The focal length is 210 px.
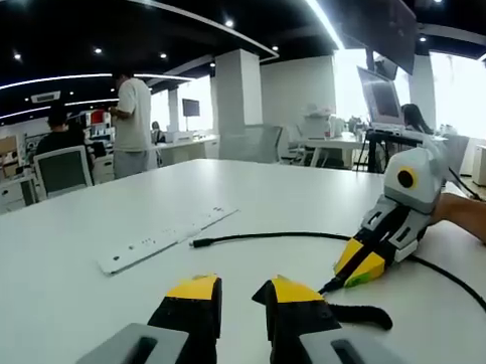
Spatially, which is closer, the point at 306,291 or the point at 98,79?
the point at 306,291

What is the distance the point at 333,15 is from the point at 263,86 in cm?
263.0

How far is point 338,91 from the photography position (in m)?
3.818

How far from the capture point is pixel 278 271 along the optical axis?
237 millimetres

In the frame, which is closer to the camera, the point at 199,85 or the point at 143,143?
the point at 143,143

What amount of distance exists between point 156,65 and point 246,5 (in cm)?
273.4

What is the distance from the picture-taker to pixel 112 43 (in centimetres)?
265.3

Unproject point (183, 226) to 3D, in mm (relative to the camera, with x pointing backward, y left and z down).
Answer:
(-368, 107, 79)

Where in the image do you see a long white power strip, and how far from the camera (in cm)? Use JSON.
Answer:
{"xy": [163, 240], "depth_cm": 31.3}

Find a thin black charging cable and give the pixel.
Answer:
(274, 235)

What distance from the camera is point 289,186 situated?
56.3 centimetres

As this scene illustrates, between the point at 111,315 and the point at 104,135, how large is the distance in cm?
708.9

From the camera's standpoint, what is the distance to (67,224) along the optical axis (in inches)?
13.79

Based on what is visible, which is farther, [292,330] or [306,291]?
[306,291]

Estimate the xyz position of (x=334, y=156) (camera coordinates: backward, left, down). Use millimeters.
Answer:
(-2474, -1144, -315)

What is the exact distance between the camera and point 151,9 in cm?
204.1

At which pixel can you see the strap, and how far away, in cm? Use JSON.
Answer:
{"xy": [359, 315], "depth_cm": 14.4}

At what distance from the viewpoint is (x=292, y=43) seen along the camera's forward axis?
3.700 metres

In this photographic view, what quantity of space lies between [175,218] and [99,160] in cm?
184.3

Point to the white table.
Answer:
[32,281]

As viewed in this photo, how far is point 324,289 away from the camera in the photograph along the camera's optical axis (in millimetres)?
188
